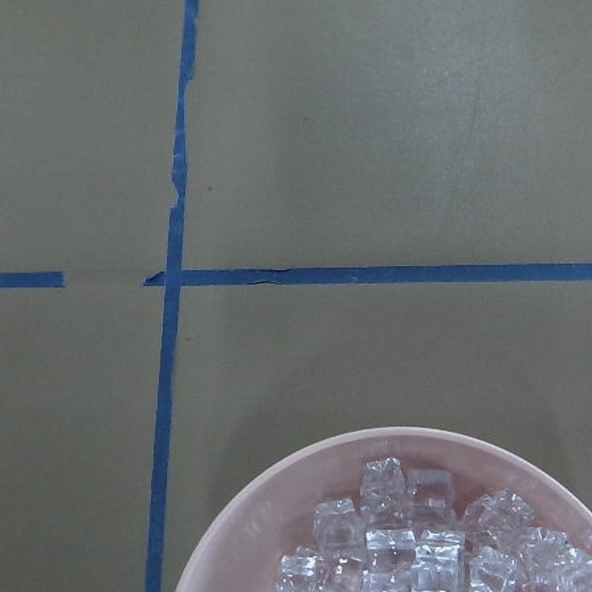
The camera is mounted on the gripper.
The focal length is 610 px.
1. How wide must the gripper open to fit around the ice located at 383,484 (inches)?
0.9 in
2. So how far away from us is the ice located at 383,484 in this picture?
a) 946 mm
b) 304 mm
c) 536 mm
b) 304 mm
